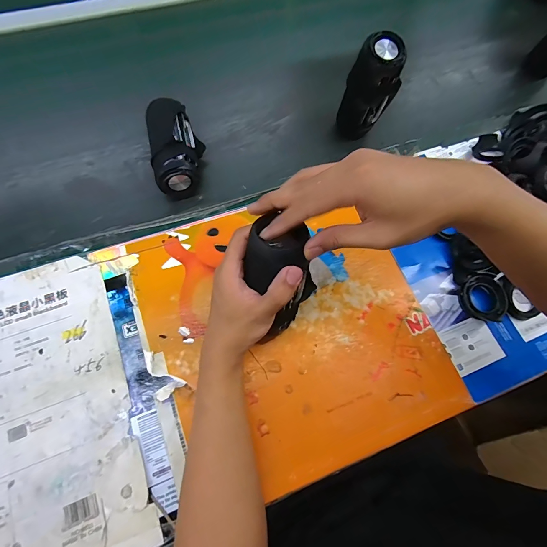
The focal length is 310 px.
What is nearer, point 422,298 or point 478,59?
point 422,298

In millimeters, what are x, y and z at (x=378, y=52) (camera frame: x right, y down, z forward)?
(144, -304, 430)

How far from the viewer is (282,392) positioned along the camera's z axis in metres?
0.40

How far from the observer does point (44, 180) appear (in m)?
0.49

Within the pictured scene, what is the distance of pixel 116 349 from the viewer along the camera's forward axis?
40.3 centimetres

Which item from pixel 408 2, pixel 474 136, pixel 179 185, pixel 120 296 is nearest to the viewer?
pixel 120 296

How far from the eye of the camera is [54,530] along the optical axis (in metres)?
0.34

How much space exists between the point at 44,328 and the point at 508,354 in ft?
2.04

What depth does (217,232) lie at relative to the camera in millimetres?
466

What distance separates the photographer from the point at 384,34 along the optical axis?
1.411 feet

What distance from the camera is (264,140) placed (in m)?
0.54

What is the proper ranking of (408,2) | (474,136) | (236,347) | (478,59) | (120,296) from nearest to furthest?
(236,347) → (120,296) → (474,136) → (478,59) → (408,2)

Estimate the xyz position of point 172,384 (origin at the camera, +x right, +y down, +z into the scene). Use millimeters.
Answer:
(-124, 136, 384)

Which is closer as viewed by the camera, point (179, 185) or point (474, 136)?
point (179, 185)

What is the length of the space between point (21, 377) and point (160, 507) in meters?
0.23

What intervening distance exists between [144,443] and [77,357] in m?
0.14

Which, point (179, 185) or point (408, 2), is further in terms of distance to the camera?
point (408, 2)

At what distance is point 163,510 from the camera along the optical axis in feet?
1.15

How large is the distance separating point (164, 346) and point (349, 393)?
0.808 feet

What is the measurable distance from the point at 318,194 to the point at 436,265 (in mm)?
321

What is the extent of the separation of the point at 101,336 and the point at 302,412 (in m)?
0.28

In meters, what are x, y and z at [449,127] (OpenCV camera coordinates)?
(0.328, -0.272, 0.582)

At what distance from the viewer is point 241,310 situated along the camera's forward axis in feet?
1.04
